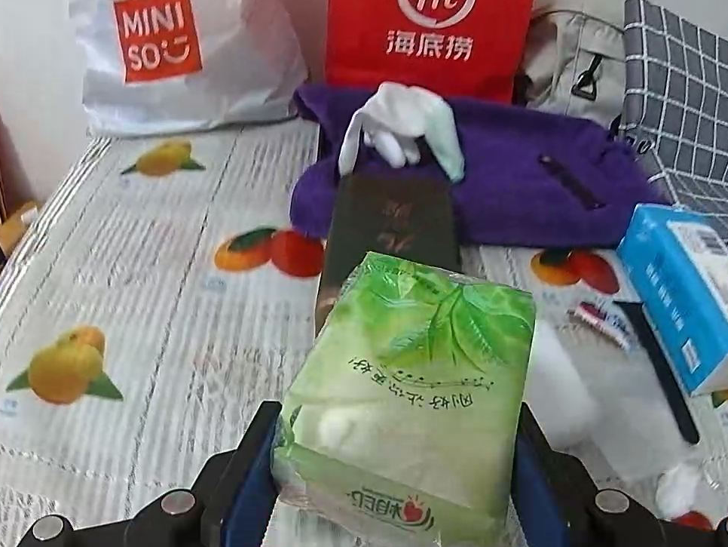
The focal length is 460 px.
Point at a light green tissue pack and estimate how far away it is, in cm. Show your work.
Pixel: (409, 397)
Endpoints: (297, 377), (515, 434)
Span in pixels = sqrt((515 - 297)^2 + (434 - 377)^2) = 225 px
Physical span ≈ 5.2 cm
Depth = focal length * physical span / span in pixels = 460 * 5.2 / 225 = 10.6 cm
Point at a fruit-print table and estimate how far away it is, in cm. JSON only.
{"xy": [123, 450], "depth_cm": 21.7}
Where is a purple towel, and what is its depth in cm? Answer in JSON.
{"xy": [515, 178], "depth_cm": 44.6}
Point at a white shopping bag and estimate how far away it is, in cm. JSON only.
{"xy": [175, 19], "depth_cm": 32.8}
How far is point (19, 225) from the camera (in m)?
0.570
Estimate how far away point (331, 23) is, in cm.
44.2
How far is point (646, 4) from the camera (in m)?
0.415
